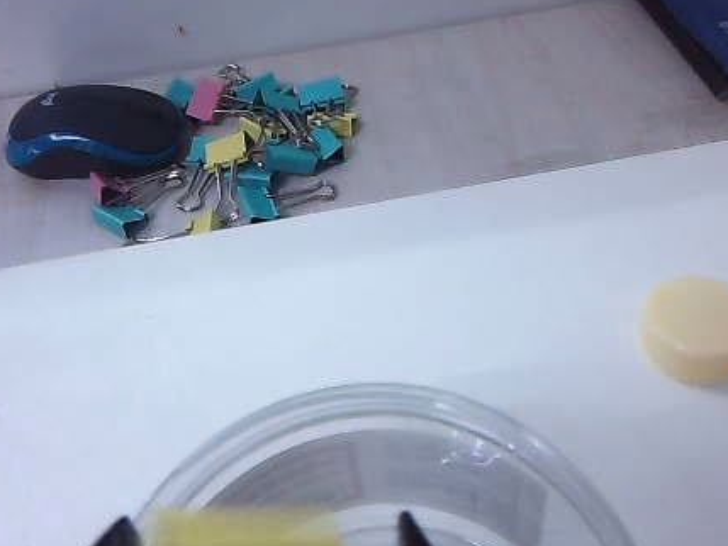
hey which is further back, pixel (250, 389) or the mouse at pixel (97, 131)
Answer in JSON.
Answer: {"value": "mouse at pixel (97, 131)"}
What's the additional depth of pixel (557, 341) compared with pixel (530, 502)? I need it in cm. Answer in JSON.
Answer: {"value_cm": 4.5}
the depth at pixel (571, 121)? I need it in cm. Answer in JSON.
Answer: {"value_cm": 42.2}
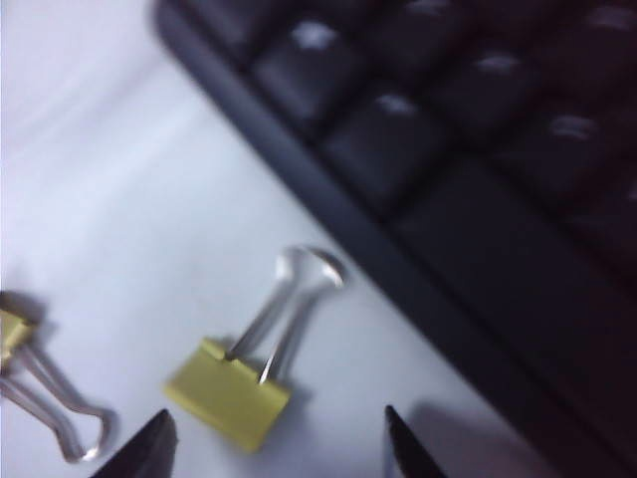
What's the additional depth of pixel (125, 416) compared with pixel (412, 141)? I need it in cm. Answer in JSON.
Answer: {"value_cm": 2.1}
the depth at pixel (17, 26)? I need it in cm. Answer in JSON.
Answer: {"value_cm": 13.0}
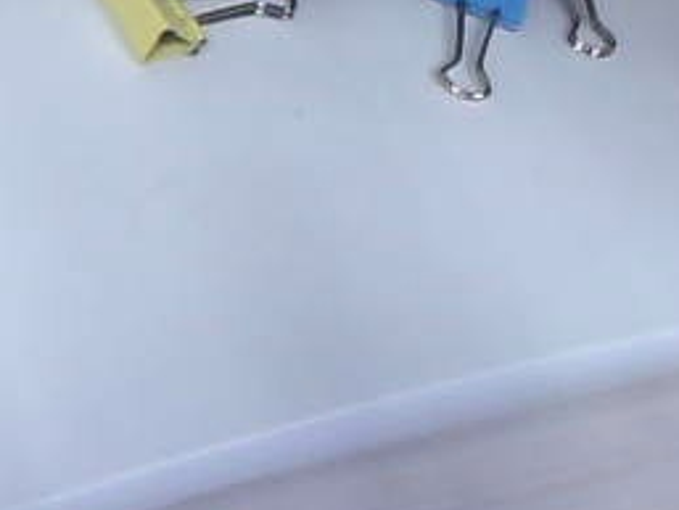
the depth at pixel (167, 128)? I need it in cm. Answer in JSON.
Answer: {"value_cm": 26.3}
